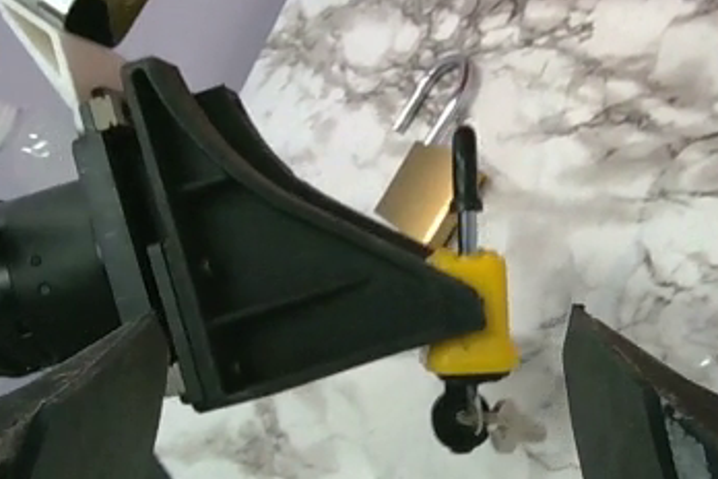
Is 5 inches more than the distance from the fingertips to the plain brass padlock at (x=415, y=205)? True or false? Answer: False
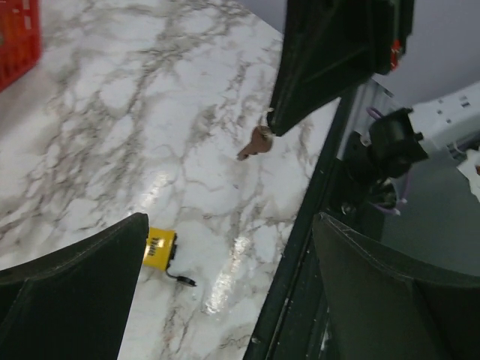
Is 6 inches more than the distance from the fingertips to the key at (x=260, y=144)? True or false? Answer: True
